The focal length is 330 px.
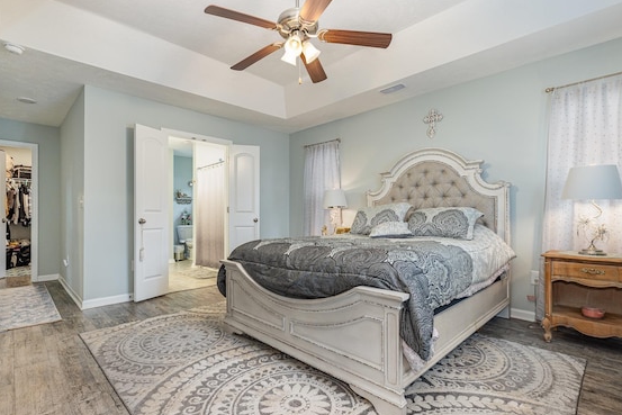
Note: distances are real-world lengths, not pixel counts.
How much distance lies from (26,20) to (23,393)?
9.26 feet

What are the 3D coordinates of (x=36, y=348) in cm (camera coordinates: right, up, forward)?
(-210, -107, 242)

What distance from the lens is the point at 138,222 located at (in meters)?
3.66

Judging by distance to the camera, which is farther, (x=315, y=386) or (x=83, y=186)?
(x=83, y=186)

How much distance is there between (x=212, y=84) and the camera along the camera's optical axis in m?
3.92

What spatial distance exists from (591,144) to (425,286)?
2.29 meters

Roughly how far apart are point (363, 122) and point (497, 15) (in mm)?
2021

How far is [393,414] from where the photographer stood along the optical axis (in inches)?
63.8

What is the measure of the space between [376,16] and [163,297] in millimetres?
3796

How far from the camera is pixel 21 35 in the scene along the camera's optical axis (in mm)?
2644

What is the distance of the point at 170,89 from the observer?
144 inches

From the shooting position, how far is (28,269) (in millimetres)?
5784

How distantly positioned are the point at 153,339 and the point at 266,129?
3.70 meters

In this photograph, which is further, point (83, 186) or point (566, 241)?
point (83, 186)

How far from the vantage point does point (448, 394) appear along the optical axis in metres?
1.86

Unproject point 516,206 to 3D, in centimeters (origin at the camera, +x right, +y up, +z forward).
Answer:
(200, 1, 327)

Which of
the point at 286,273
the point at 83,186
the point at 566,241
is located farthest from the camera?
the point at 83,186

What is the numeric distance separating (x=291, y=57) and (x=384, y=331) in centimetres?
185

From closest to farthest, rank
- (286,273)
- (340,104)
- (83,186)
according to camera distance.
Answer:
(286,273) < (83,186) < (340,104)

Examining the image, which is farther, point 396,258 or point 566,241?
point 566,241

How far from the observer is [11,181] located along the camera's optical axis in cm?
612

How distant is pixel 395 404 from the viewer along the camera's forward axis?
5.28ft

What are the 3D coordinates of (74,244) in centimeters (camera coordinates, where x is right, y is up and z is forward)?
(-292, -46, 393)
